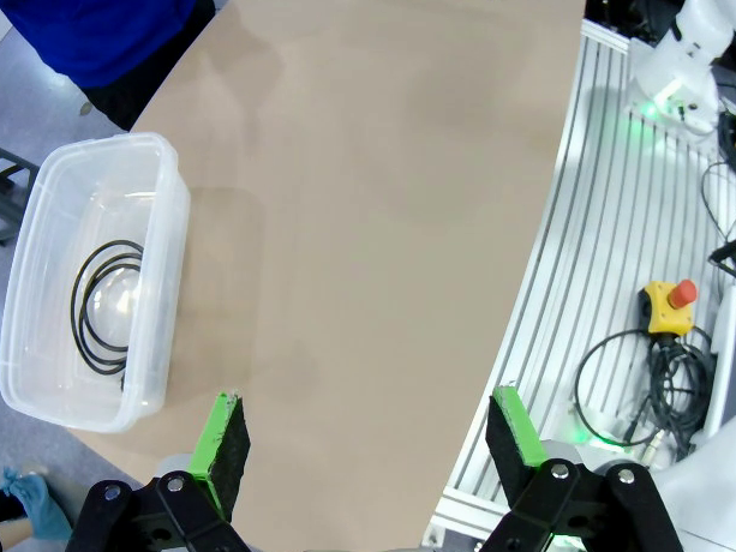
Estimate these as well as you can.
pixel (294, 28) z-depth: 615 millimeters
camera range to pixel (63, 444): 1303 millimeters
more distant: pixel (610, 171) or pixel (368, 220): pixel (610, 171)
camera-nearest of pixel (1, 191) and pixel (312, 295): pixel (312, 295)
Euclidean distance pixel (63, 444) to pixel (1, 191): 1203 millimeters
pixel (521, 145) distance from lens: 545 millimeters
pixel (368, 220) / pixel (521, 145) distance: 235 millimeters
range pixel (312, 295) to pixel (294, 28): 440 millimeters
